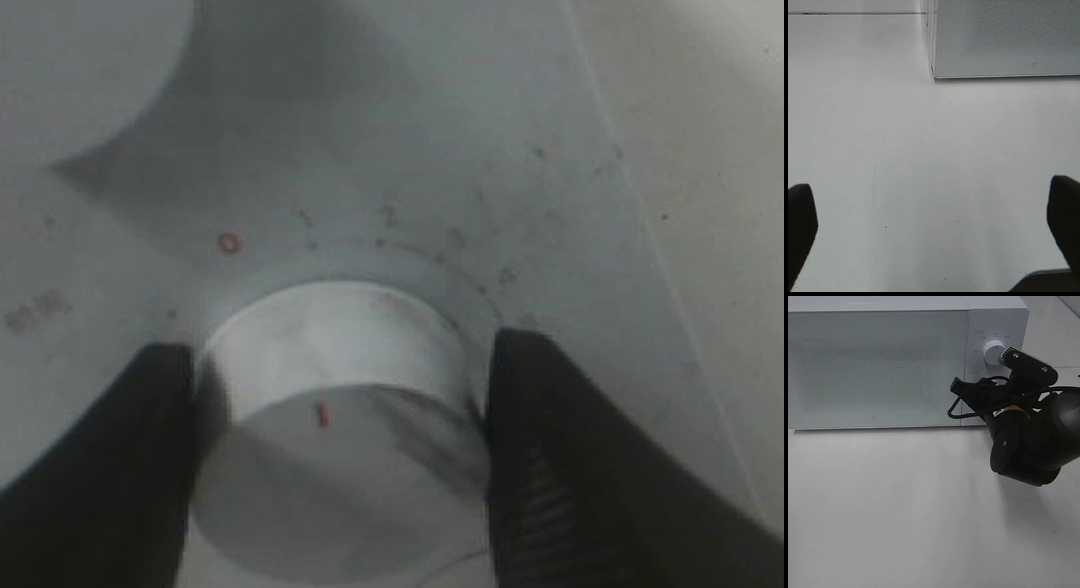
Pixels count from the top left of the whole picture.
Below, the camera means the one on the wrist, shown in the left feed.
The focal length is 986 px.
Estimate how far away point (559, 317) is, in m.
0.133
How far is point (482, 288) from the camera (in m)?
0.128
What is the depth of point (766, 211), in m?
0.271
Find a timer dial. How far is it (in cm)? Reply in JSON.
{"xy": [329, 485], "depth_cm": 11.3}
